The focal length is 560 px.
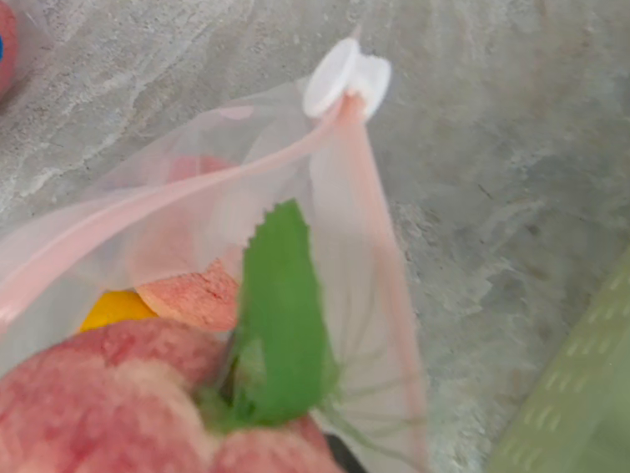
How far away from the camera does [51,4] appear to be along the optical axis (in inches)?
12.37

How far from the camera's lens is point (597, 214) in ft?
0.977

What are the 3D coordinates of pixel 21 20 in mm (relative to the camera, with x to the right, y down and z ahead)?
(-184, -126, 311)

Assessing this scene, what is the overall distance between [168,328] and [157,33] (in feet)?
0.869

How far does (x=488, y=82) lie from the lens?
1.008 feet

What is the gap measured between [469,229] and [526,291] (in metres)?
0.033

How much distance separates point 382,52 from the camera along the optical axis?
0.310m

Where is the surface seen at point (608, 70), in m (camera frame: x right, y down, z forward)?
(0.133, -0.076, 0.309)

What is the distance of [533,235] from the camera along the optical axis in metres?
0.296

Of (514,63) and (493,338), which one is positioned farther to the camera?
(514,63)

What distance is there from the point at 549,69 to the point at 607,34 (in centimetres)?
3.1

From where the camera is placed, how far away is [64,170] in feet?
0.976

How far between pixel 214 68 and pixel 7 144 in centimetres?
13.2

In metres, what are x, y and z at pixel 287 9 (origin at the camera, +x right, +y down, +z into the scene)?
(-0.016, -0.119, 0.313)

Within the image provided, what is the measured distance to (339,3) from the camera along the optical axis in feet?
1.029

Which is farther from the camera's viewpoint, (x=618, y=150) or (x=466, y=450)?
(x=618, y=150)

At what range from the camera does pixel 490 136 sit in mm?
303

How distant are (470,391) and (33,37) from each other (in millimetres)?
294

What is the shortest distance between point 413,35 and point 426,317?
13.4cm

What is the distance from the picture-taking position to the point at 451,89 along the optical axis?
0.307 meters

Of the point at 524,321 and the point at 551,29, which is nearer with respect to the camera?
the point at 524,321
